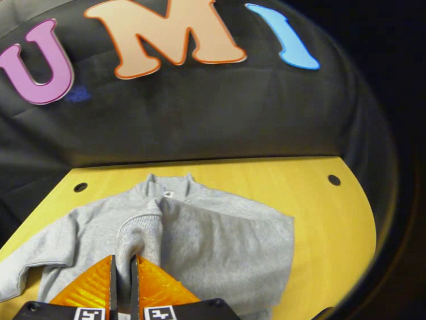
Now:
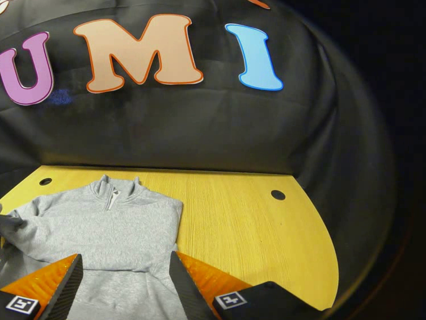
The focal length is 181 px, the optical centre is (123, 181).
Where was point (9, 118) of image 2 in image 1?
[28, 121]
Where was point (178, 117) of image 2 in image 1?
[226, 100]
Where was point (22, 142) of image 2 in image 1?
[47, 145]
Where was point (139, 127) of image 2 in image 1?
[184, 114]
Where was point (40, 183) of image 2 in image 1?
[75, 189]
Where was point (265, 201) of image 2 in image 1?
[325, 188]
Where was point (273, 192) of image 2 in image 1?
[329, 177]
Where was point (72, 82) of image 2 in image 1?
[96, 70]
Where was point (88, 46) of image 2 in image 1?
[107, 28]
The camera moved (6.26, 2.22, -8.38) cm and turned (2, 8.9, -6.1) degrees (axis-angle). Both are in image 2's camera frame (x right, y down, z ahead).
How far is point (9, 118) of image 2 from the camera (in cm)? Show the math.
Match in image 1: (28, 121)
Lens distortion: too large to triangulate
Estimated depth ~ 59.3 cm
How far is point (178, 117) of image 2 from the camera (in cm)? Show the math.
Match in image 1: (226, 100)
Lens distortion: too large to triangulate
Estimated depth ~ 50.3 cm
